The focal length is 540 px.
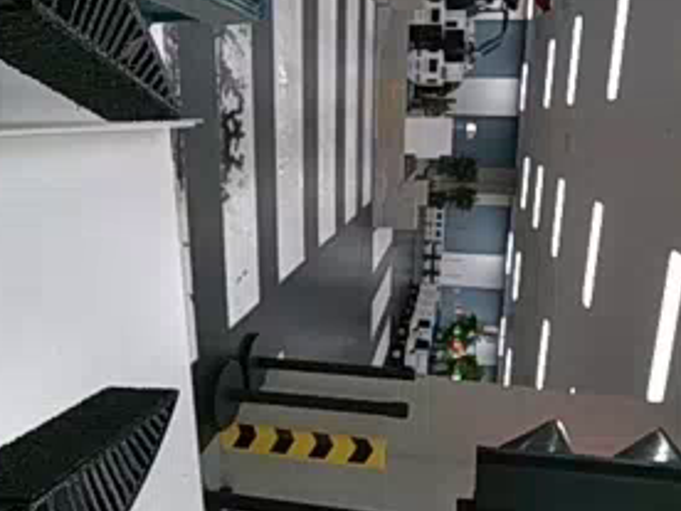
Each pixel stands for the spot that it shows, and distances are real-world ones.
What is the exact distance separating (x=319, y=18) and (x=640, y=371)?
3813mm

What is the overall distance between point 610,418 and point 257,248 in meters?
2.059

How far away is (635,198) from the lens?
15.717ft

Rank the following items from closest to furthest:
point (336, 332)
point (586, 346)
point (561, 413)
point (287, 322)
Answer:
1. point (561, 413)
2. point (287, 322)
3. point (336, 332)
4. point (586, 346)

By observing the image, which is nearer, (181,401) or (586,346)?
(181,401)

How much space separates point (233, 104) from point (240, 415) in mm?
1514

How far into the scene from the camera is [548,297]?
832.4 centimetres

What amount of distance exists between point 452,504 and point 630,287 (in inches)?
129.10

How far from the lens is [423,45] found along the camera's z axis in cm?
844.4

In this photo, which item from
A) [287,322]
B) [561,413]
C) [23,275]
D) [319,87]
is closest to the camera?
[23,275]

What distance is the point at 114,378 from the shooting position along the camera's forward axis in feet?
1.703

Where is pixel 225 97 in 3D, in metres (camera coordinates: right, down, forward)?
(-0.512, -0.709, 2.422)

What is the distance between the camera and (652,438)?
1.758m

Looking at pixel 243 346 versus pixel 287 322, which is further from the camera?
pixel 287 322

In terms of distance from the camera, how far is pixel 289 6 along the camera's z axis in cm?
316.9

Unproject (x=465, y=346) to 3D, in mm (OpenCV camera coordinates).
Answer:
(2504, 1835, 10642)

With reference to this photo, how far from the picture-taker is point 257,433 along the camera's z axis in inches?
101.54

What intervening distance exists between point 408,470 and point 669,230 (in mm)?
2945

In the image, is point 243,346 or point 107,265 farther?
point 243,346

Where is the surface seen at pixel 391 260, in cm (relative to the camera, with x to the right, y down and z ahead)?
(84.5, 8.2, 887.2)

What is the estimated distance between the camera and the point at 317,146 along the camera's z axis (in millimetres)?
3911

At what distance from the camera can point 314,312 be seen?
4168 mm

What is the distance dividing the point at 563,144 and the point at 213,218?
7172 millimetres
